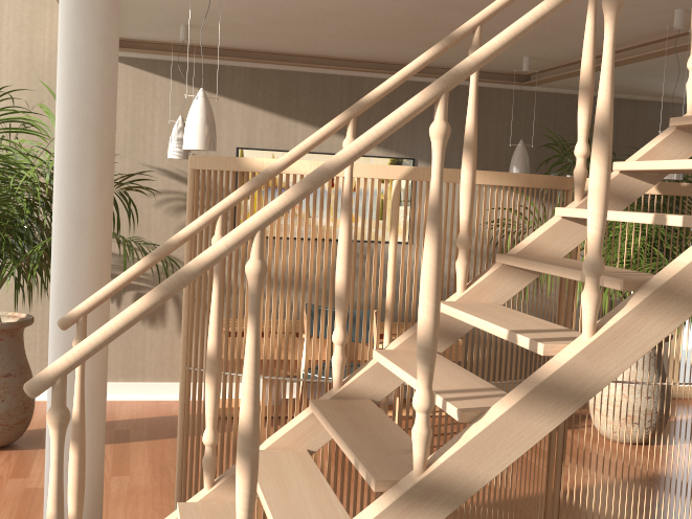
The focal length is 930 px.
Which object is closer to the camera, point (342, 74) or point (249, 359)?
point (249, 359)

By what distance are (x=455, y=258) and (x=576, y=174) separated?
52 centimetres

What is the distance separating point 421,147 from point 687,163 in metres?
4.10

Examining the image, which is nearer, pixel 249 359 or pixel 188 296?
pixel 249 359

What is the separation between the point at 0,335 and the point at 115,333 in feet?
11.1

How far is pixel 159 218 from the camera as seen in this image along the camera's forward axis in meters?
6.48

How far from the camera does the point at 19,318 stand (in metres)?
5.40

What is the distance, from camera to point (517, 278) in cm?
323

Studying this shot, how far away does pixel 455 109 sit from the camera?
690 cm

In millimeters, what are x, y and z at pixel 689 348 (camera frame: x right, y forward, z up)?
(2796, 7526, -728)

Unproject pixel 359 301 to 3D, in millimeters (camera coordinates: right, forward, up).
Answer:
(48, 3301, -151)

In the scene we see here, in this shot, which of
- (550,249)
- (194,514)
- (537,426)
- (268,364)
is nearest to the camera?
(537,426)

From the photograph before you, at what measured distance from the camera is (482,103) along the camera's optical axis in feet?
22.8

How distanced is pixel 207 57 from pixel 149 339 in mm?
2003

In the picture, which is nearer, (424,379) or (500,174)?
(424,379)

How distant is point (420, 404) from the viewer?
2.21 meters

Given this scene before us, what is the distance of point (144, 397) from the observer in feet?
21.5

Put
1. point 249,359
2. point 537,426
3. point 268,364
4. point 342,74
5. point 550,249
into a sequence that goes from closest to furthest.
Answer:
point 249,359, point 537,426, point 550,249, point 268,364, point 342,74

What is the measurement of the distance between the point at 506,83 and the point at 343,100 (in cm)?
123

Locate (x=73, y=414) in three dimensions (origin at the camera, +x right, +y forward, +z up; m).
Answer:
(-0.86, 2.95, -0.49)

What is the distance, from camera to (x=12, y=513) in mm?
4244

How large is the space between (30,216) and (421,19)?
239 centimetres

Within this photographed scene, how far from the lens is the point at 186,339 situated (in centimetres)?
342
